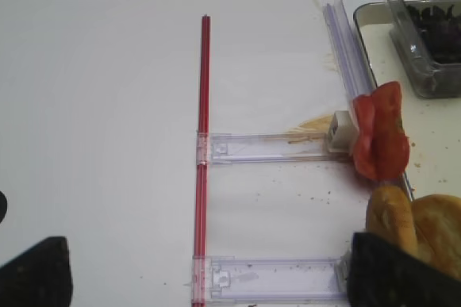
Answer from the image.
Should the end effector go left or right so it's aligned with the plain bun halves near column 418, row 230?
right
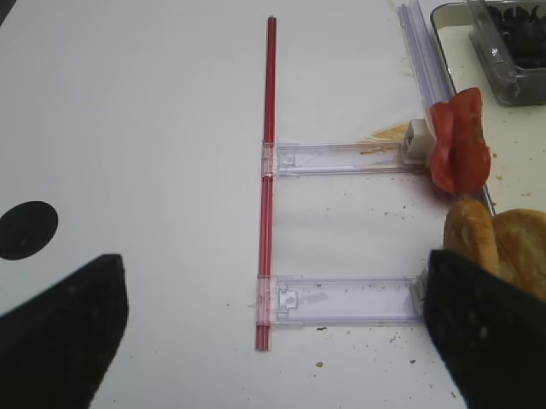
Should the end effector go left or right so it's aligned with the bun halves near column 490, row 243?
right
